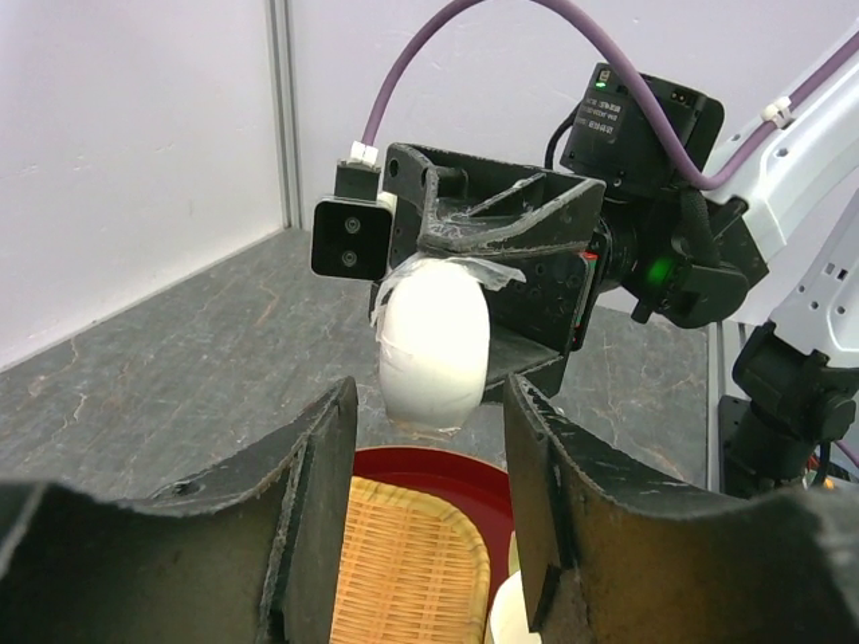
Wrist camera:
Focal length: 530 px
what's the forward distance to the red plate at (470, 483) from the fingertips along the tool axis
Approximately 105 millimetres

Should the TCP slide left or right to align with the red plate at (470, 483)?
Right

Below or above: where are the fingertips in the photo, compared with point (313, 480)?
Above

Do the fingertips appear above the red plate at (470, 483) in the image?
Yes

